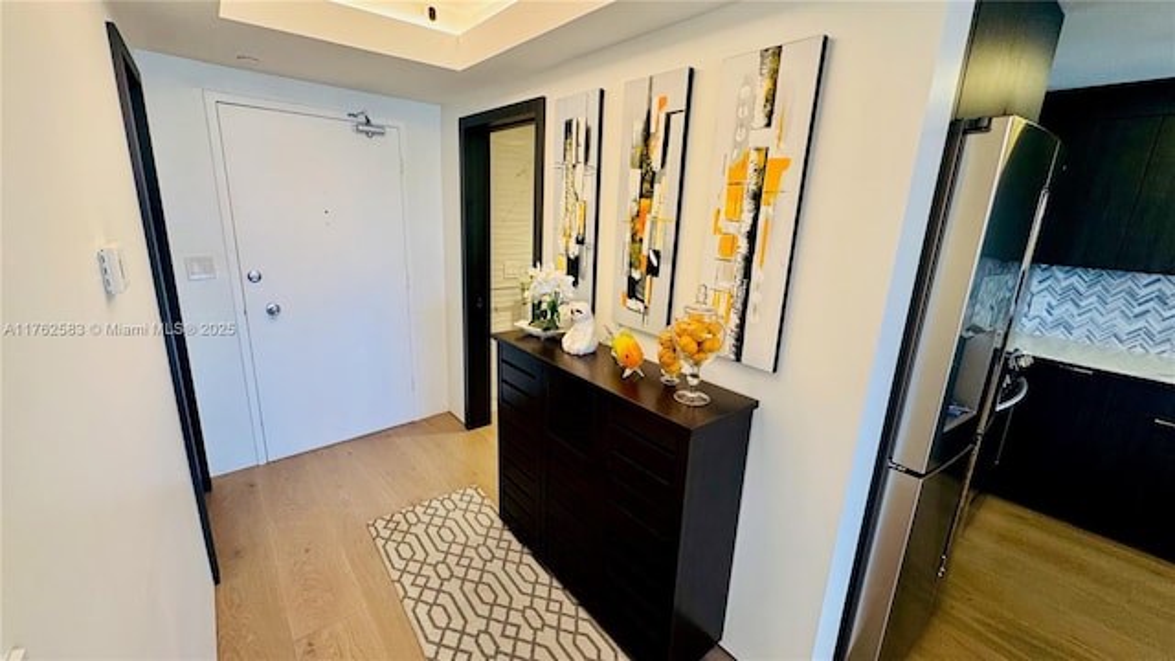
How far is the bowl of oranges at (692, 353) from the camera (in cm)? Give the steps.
Opposite edges: (701, 304), (679, 403)
Real size ≈ 31.7 cm
Apparent size = √((701 − 679)² + (403 − 304)²) = 101 px
Focal length ≈ 470 px
Depth = focal length × real size / apparent size = 470 × 31.7 / 101 = 147.5 cm
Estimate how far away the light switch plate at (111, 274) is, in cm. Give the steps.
Opposite edges: (107, 247), (116, 295)
Real size ≈ 11.7 cm
Apparent size = √((116 − 107)² + (295 − 247)²) = 49 px
Depth = focal length × real size / apparent size = 470 × 11.7 / 49 = 112.2 cm
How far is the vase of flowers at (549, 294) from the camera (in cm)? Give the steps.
Opposite edges: (548, 266), (548, 331)
Real size ≈ 29.6 cm
Apparent size = 331 − 266 = 65 px
Depth = focal length × real size / apparent size = 470 × 29.6 / 65 = 214.0 cm
